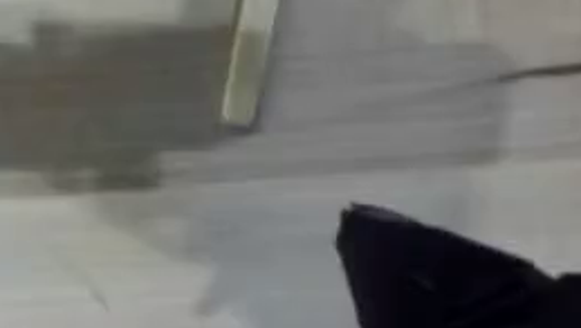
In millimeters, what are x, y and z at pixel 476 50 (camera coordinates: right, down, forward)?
(63, -39, 299)

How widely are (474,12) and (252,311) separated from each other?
13.6cm

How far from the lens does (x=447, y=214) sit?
32.1 centimetres

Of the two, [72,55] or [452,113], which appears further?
[452,113]

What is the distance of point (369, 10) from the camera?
0.939 feet

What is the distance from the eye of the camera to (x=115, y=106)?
281mm

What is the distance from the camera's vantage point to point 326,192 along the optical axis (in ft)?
1.013

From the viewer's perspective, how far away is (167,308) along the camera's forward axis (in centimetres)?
31.5

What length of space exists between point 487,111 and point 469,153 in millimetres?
17

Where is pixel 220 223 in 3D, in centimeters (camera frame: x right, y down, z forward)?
(-2.6, 2.2, 30.6)

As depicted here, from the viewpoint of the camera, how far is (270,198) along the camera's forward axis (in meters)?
0.305

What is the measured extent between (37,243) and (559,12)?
201 millimetres

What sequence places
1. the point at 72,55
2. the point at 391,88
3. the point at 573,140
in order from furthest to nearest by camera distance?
the point at 573,140 > the point at 391,88 > the point at 72,55

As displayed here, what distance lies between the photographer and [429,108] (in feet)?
0.996

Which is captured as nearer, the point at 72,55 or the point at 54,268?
the point at 72,55

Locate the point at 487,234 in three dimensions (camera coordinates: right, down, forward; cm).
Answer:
(7.3, 2.7, 32.8)

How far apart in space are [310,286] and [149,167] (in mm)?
80

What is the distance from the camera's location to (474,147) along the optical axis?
0.313 m

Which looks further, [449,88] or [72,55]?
[449,88]

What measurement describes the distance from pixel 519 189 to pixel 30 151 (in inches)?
7.10

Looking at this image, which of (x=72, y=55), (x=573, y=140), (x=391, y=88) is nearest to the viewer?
(x=72, y=55)

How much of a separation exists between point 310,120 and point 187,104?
0.146ft

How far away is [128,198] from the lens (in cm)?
29.5
